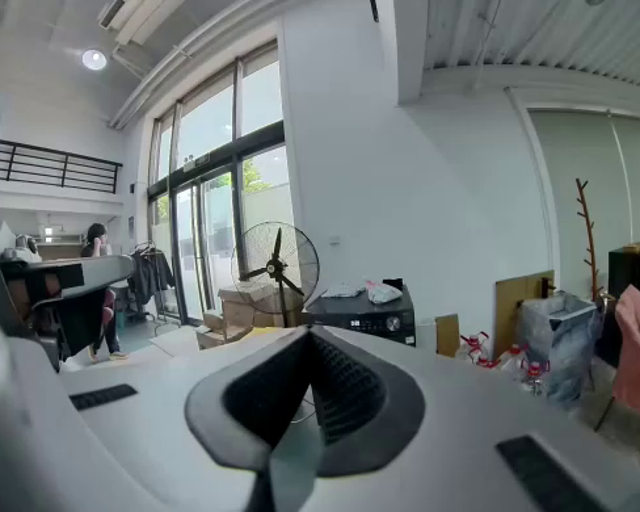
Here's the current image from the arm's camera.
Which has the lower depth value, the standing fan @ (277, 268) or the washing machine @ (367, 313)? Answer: The washing machine
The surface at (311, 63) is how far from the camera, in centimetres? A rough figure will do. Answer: 181 centimetres
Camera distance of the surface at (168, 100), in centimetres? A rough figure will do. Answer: 308 centimetres
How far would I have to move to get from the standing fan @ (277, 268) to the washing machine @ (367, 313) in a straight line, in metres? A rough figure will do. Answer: 1.09 metres
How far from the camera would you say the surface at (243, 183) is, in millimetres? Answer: 2766 millimetres
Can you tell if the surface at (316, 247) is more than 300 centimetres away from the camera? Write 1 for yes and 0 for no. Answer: 0
